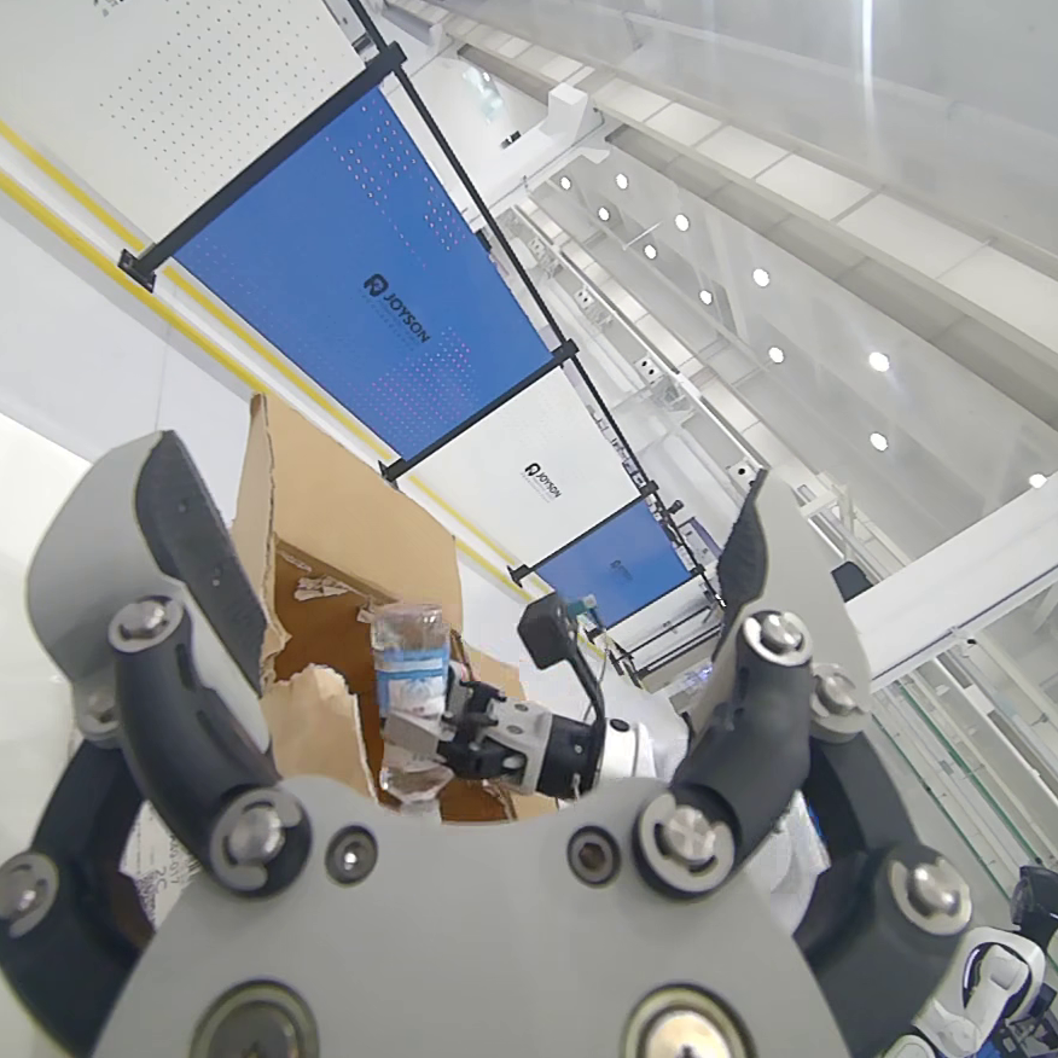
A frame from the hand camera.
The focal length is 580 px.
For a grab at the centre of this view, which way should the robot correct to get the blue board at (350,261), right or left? left
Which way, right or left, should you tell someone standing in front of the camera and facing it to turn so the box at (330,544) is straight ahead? right
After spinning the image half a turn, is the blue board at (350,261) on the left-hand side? no
